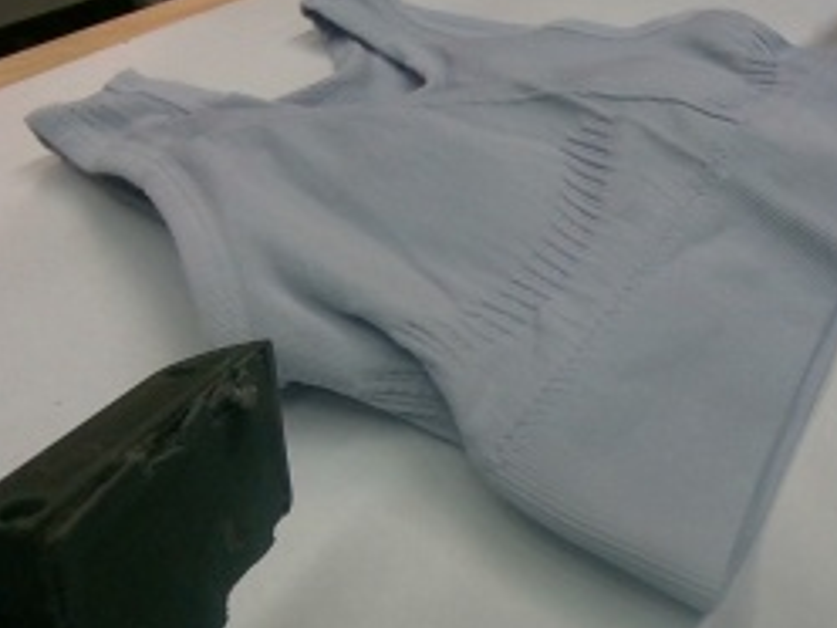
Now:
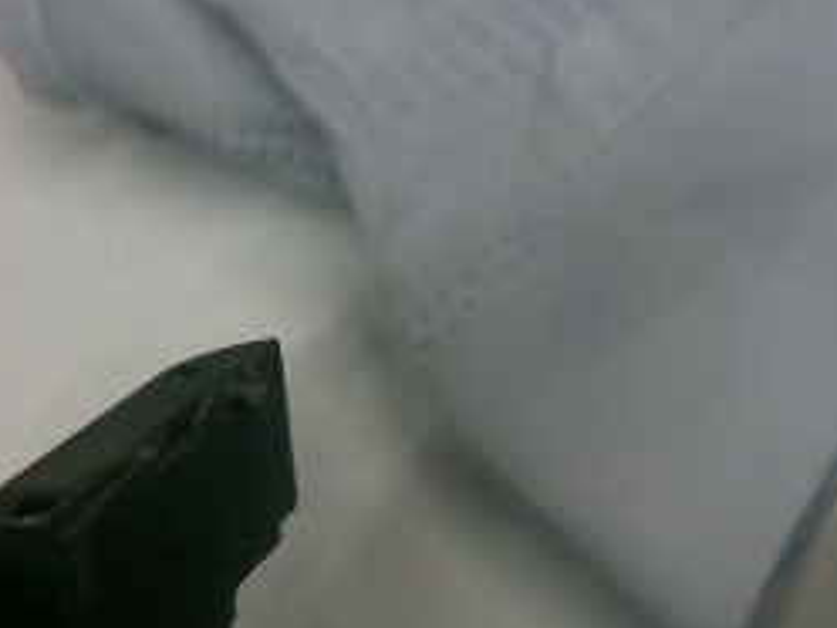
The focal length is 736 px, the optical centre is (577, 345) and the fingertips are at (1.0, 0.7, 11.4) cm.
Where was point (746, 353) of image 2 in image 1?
[684, 449]
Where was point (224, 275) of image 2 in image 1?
[345, 478]
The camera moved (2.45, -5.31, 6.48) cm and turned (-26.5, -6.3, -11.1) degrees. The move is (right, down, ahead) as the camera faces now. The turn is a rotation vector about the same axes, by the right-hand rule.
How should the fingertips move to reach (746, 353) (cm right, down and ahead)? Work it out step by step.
In image 1: (684, 449)
Lens distortion: small
With the camera's turn undone = (684, 449) rotated by (26.5, 6.3, 11.1) degrees = (786, 129)
Parallax in y = 129 - 353 = -224 px
Pixels from centre = 129 - 345 = -216 px
Depth = (focal length * move down - pixels from centre * move ahead) / parallax = (736 * (-5.31) - (-216) * 6.48) / (-224) = (-3908.16 - (-1399.68)) / (-224) = -2508.48 / (-224) = 11.2 cm
Right of the camera = (x - centre x) * depth / focal length = (746 - 577) * 11.2 / 736 = 2.6 cm
Down from the camera = (y - centre y) * depth / focal length = (353 - 345) * 11.2 / 736 = 0.1 cm
Offset = (right, down, depth) - fingertips = (2.6, 0.1, 11.2) - (1.0, 0.7, 11.4) = (1.6, -0.6, -0.2) cm
Between the fingers? yes
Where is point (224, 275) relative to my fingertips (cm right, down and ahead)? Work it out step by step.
In image 1: (345, 478)
Lens distortion: small
With the camera's turn undone = (345, 478) rotated by (26.5, 6.3, 11.1) degrees = (438, 93)
Parallax in x = 438 - 224 = 214 px
Pixels from centre = 438 - 577 = -139 px
Depth = (focal length * move right - pixels from centre * move ahead) / parallax = (736 * 2.45 - (-139) * 6.48) / 214 = (1803.2 - (-900.72)) / 214 = 2703.92 / 214 = 12.6 cm
Right of the camera = (x - centre x) * depth / focal length = (224 - 577) * 12.6 / 736 = -6.0 cm
Down from the camera = (y - centre y) * depth / focal length = (275 - 345) * 12.6 / 736 = -1.2 cm
Offset = (right, down, depth) - fingertips = (-6.0, -1.2, 12.6) - (1.0, 0.7, 11.4) = (-7.0, -1.9, 1.2) cm
Between the fingers? no
